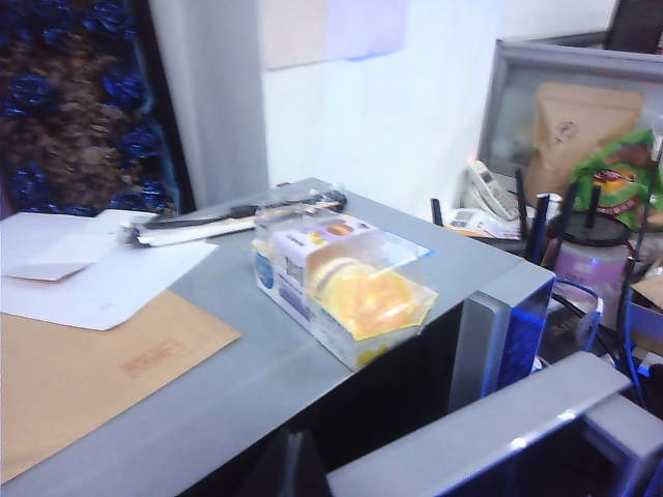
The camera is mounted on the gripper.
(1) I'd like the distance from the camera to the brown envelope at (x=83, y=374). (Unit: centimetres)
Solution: 28.0 cm.
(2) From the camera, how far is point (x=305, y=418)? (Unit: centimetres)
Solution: 26.7 cm.
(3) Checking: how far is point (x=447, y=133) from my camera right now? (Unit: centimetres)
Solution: 97.6 cm.
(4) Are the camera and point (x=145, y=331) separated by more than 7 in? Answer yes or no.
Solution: Yes.
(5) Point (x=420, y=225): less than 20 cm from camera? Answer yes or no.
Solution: No.
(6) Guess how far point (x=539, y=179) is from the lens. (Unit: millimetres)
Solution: 1042 mm.
